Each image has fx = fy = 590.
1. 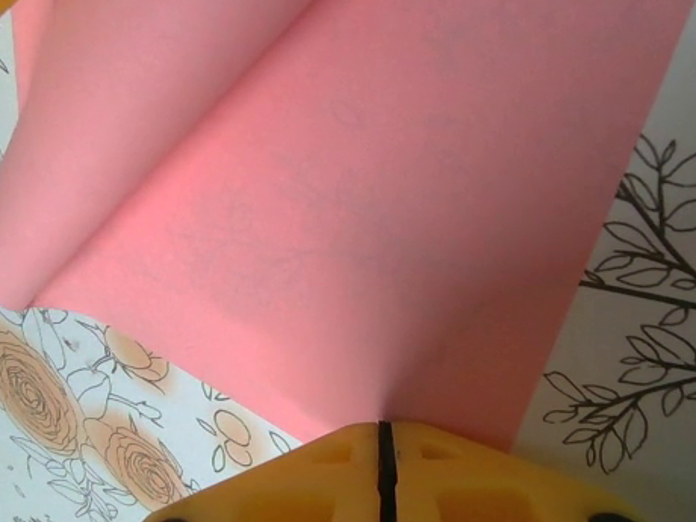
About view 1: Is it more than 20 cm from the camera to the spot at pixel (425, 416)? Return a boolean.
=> false
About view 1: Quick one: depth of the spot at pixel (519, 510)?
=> Depth: 7.0 cm.
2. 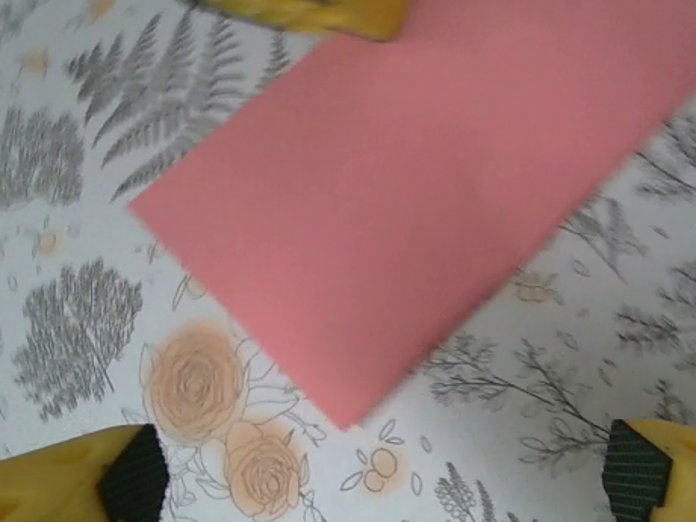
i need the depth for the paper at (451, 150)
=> Its depth is about 20.6 cm.
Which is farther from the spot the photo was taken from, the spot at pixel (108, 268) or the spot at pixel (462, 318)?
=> The spot at pixel (108, 268) is farther.
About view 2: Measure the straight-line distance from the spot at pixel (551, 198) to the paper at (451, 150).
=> Roughly 3.9 cm in a straight line.
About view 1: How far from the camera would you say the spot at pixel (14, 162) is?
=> Looks like 9.8 cm.
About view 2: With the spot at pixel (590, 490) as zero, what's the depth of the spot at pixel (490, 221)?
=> The spot at pixel (490, 221) is farther by 2.6 cm.
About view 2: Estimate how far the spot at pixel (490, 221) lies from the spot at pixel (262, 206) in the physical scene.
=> Close to 8.6 cm.
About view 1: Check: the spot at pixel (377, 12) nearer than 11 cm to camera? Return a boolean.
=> true
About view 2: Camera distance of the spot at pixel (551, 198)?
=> Approximately 19.3 cm.
